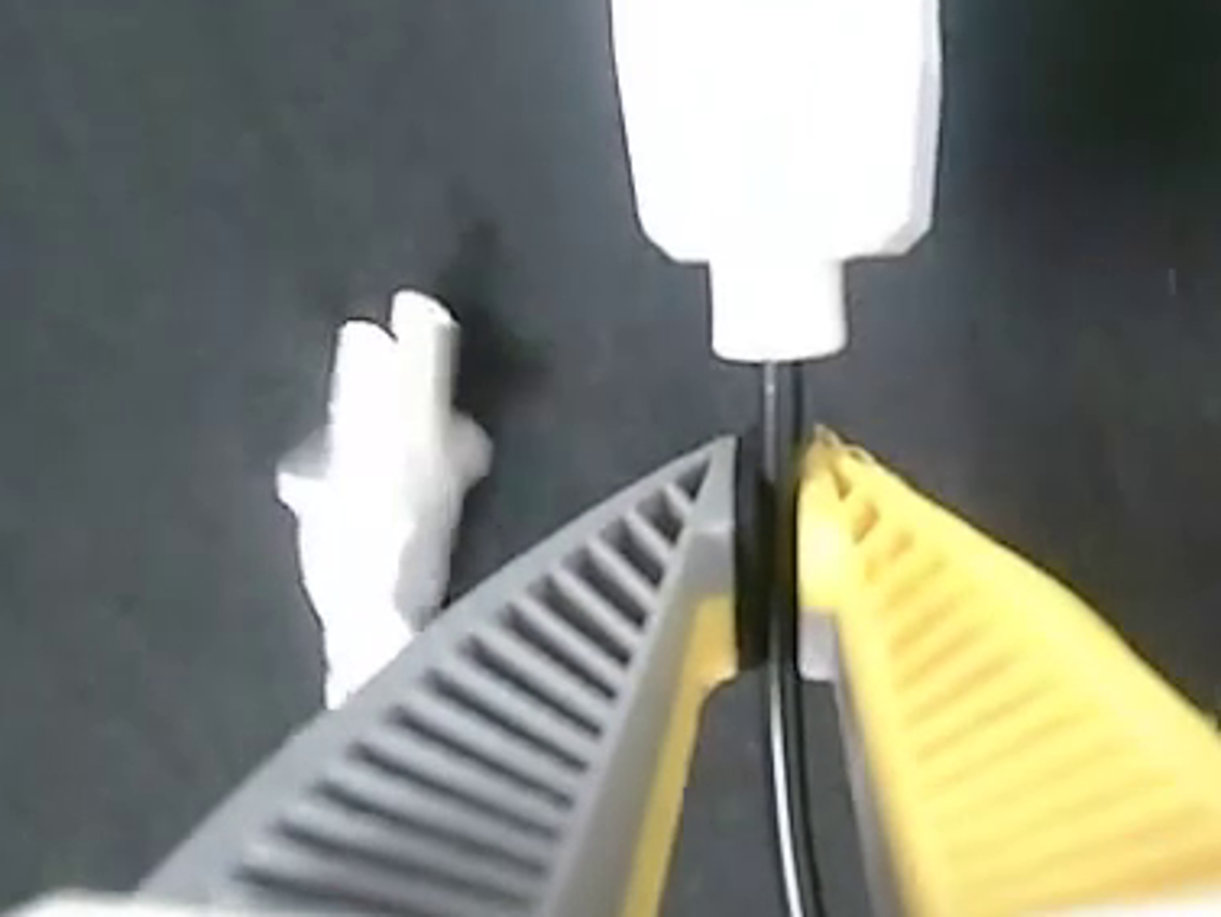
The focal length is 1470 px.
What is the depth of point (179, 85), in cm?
15.6
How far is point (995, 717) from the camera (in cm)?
9.6
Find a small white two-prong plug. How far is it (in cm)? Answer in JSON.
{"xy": [383, 484], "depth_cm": 15.1}
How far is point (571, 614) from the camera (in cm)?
10.5
